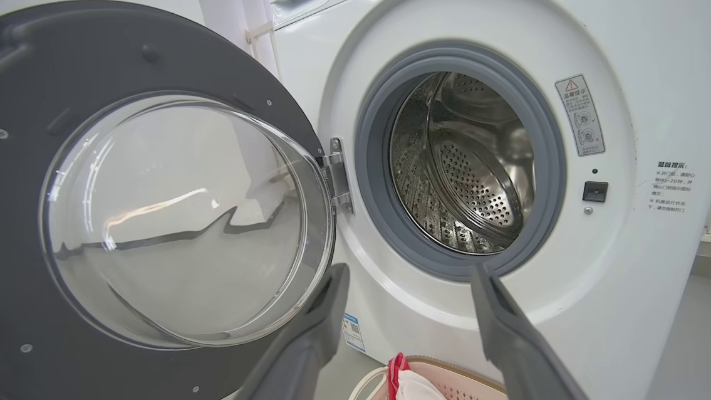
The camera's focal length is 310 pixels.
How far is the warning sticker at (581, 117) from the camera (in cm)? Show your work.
Actual size ≈ 8.0 cm
Edges: (568, 78), (594, 153)
Apparent size = √((594 − 568)² + (153 − 78)²) = 79 px
Depth = focal length × actual size / apparent size = 310 × 8.0 / 79 = 31.4 cm
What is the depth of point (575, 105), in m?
0.30
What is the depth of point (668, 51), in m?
0.24
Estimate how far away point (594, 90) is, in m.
0.29
